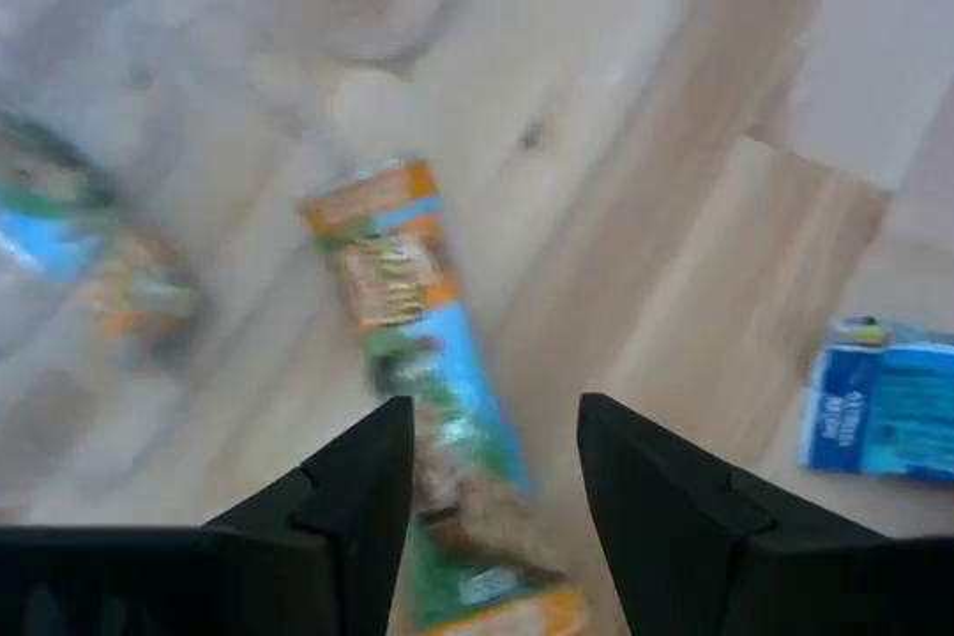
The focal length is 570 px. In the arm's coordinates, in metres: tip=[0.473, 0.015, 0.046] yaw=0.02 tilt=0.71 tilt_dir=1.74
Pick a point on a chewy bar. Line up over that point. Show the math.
Chewy bar: at (908, 387)
Going straight down, the gripper lands at: (508, 454)
Offset right in the picture ≈ 0.098 m
Offset up in the picture ≈ 0.013 m
Picture right, in the arm's axes = (cos(yaw), sin(yaw)) = (cos(0.02), sin(0.02)) = (1.000, 0.020)
Picture up, in the arm's axes = (-sin(yaw), cos(yaw)) = (-0.020, 1.000)
Move = offset right · picture right + offset up · picture up = 0.098 · (1.000, 0.020) + 0.013 · (-0.020, 1.000) = (0.098, 0.015) m
Goal = tip + move = (0.473, 0.015) + (0.098, 0.015) = (0.571, 0.030) m
Distance to move = √(0.098² + 0.015²) = 0.099 m
Lined up before the move (within 0.02 m)? 0.099 ≥ 0.02, so no
